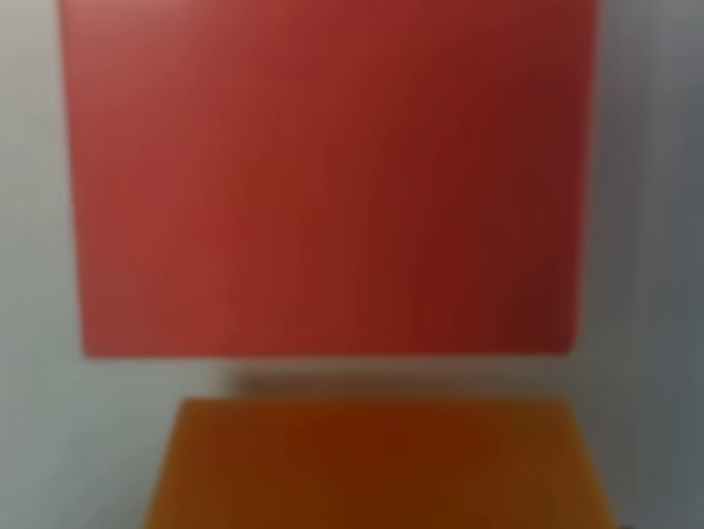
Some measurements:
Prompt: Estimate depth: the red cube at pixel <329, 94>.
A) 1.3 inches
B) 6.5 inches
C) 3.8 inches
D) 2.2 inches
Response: C

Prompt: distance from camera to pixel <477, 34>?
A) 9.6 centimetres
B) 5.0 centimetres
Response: A

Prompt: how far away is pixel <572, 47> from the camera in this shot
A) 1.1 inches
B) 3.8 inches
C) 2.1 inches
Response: B

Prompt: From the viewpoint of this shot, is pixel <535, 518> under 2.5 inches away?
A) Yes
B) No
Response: B

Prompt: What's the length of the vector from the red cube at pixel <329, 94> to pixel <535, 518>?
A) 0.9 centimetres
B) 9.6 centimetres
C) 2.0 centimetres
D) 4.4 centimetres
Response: D

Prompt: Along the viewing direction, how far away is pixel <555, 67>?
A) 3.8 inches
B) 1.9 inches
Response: A

